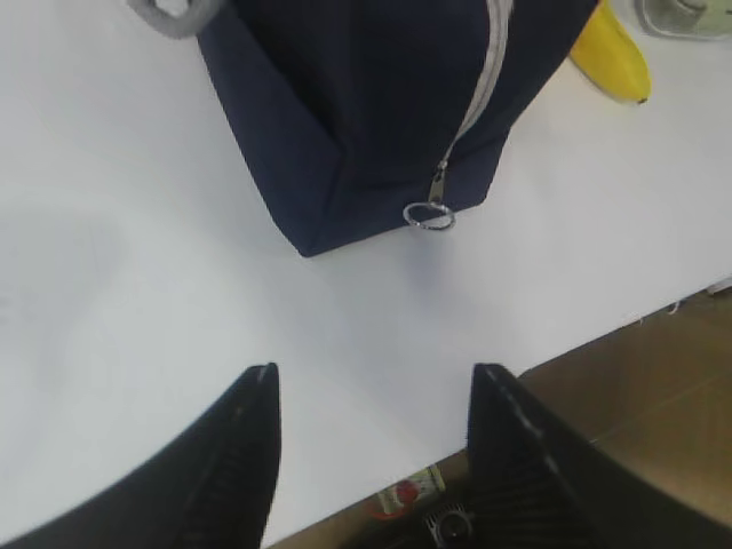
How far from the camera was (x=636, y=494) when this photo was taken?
72mm

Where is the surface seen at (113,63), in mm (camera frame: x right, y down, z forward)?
(-173, -132, 388)

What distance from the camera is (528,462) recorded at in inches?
3.31

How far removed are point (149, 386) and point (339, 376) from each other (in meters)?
0.11

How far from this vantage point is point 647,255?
0.41m

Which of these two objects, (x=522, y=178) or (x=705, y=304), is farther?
(x=705, y=304)

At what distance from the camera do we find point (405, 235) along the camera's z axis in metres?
0.38

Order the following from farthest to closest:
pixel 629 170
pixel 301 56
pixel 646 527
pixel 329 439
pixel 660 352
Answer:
pixel 660 352
pixel 629 170
pixel 329 439
pixel 301 56
pixel 646 527

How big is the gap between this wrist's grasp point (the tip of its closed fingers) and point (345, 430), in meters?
0.22

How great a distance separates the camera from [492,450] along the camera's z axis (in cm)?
10.3

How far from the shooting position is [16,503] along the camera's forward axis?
0.29 meters

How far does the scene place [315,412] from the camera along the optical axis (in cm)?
33.3

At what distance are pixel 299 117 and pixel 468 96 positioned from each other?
84 millimetres

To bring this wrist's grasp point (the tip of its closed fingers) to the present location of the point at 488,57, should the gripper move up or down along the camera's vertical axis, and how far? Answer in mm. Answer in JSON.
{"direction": "up", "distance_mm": 110}

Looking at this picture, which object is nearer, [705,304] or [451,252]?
[451,252]

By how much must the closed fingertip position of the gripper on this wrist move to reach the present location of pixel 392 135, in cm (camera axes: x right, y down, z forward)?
(0.9, -8.7, 12.1)

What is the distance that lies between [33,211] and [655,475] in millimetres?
1188

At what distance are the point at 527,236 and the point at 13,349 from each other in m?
0.33

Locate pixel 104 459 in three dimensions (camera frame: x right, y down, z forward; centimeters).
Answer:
(-14.1, 10.9, 30.5)

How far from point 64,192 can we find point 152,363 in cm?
12.2

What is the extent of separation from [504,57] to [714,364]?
4.094ft

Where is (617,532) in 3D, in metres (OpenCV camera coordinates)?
(0.028, 0.031, 0.063)

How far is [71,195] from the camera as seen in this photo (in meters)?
0.35

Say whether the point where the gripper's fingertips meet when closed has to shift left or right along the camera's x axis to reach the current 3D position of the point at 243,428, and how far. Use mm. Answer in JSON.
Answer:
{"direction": "left", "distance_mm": 22}

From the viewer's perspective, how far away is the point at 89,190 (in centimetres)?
35.4

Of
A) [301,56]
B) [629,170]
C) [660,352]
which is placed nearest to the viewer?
[301,56]
